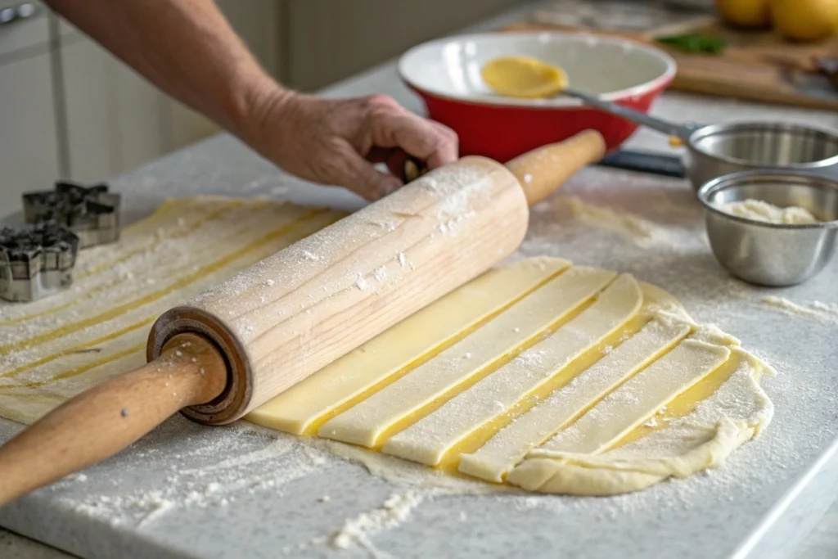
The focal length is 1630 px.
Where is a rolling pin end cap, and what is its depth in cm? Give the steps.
Location: (223, 346)
Edge pixels: (173, 308), (243, 415)
Apparent span = √((243 - 173)² + (415 - 308)²) = 128 px
Real span ≈ 6.9 cm
Distance = focal length × real span / apparent span = 1630 × 6.9 / 128 = 87.9 cm
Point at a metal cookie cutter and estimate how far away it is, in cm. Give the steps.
Location: (77, 211)
Edge pixels: (24, 199), (118, 220)
Apparent span = √((118 - 24)² + (220 - 199)²) = 96 px
Real span ≈ 6.6 cm
Distance = focal length × real span / apparent span = 1630 × 6.6 / 96 = 112.1 cm
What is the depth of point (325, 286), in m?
0.928
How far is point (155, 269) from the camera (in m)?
1.072
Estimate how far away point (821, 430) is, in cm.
89.2
